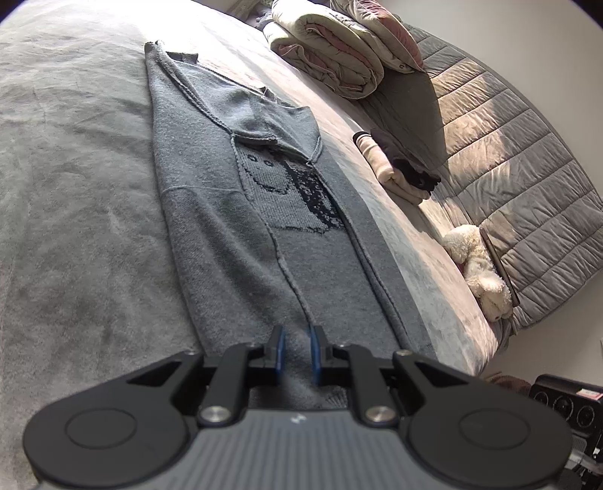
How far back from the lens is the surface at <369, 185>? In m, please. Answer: About 0.516 m
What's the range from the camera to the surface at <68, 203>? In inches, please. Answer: About 4.7 in
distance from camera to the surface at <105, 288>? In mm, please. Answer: About 118 mm
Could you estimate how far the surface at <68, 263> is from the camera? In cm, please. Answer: About 10.8 cm
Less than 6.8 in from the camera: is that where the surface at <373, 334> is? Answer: No
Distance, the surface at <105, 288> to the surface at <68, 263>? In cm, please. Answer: About 2.5 cm
